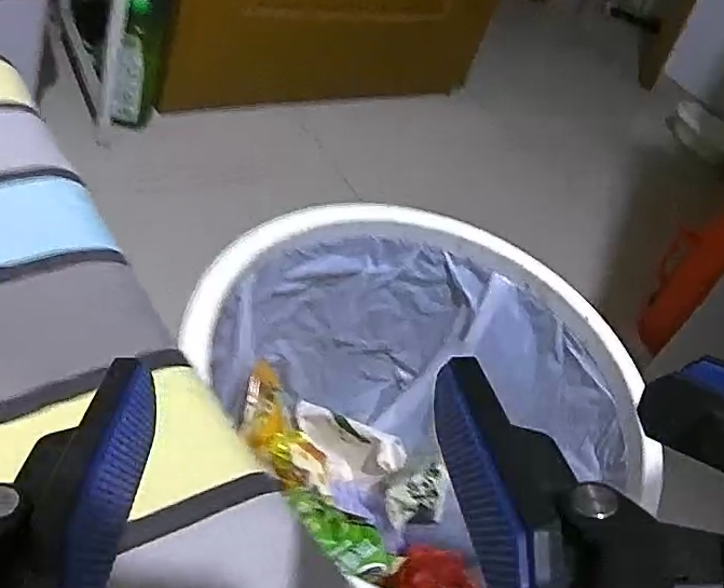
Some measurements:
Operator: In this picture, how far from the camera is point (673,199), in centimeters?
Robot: approx. 170.5 cm
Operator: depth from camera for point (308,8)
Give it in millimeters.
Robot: approx. 1168 mm
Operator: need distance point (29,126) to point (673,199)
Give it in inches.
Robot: approx. 70.0 in
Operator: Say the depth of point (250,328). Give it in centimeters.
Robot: approx. 35.5 cm
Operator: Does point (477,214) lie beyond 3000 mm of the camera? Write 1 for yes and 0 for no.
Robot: 0
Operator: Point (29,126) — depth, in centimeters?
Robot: approx. 26.5 cm
